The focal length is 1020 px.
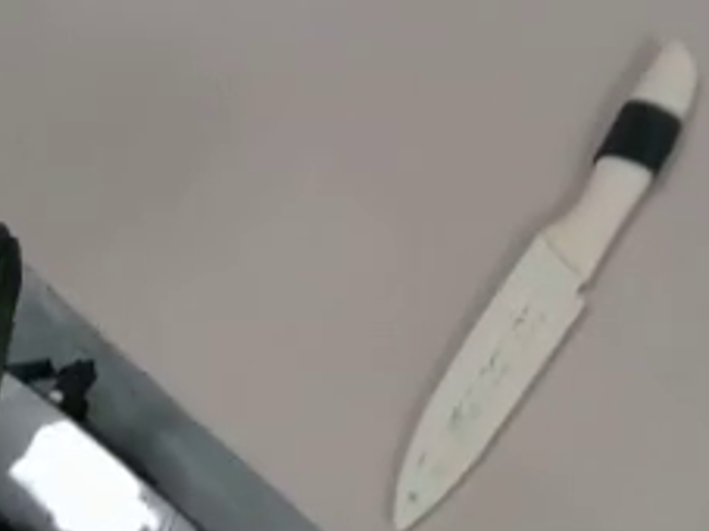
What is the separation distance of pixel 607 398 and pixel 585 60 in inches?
4.58

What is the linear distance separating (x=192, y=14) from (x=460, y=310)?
0.456ft

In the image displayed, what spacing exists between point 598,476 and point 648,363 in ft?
0.132

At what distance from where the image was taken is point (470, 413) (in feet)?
1.072

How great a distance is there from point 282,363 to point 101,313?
6.3cm

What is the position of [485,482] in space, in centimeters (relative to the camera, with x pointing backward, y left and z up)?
(-32.6, -4.2, -6.9)

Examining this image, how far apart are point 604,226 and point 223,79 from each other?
0.138 m

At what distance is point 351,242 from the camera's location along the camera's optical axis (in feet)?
1.117

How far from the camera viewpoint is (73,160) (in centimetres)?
34.6

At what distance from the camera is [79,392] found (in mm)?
892

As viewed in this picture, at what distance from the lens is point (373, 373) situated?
0.332 meters

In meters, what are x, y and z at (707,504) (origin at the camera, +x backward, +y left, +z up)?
(-0.324, -0.112, -0.076)

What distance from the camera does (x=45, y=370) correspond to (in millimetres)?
904

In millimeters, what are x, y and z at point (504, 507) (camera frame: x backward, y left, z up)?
(-325, -48, -77)

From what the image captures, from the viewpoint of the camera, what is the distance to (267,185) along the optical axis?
1.129 feet

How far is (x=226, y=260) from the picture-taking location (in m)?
0.339

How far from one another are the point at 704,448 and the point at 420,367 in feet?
0.310

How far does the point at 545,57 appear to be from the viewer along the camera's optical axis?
35.5cm
